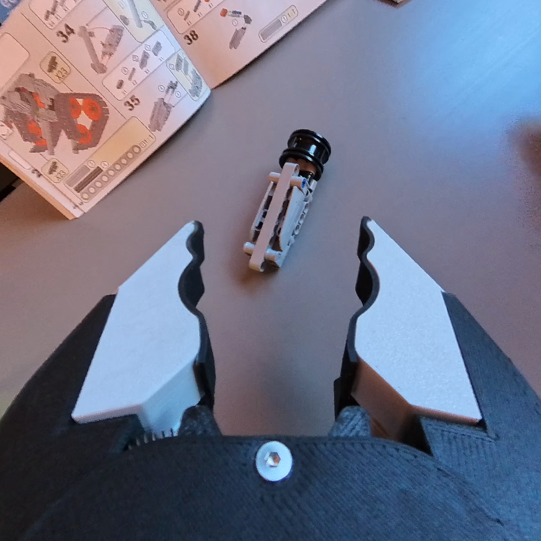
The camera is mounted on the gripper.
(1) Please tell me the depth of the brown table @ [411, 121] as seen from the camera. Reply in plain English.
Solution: It's roughly 7.8 inches from the lens.
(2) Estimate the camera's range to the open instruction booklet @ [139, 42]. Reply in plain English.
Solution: 9.3 inches.
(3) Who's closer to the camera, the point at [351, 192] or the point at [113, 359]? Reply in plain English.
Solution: The point at [113, 359], it seems.
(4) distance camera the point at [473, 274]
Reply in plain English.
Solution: Close to 6.0 inches.
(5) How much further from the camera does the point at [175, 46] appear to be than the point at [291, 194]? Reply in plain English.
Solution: Roughly 3.0 inches.
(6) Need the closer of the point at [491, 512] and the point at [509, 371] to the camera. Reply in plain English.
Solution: The point at [491, 512].
